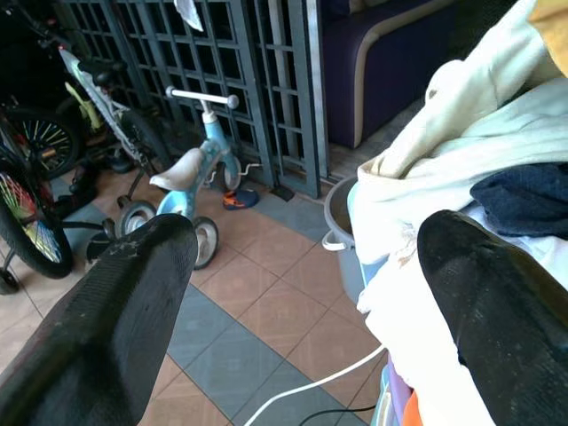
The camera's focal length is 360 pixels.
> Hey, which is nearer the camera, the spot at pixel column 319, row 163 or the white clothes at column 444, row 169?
white clothes at column 444, row 169
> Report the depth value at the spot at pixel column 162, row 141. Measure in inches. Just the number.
51.4
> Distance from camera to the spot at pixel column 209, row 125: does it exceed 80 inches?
No
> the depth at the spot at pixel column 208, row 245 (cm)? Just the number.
113.7
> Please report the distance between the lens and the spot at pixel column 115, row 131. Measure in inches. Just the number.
59.6
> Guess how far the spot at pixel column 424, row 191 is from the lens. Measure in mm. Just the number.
238
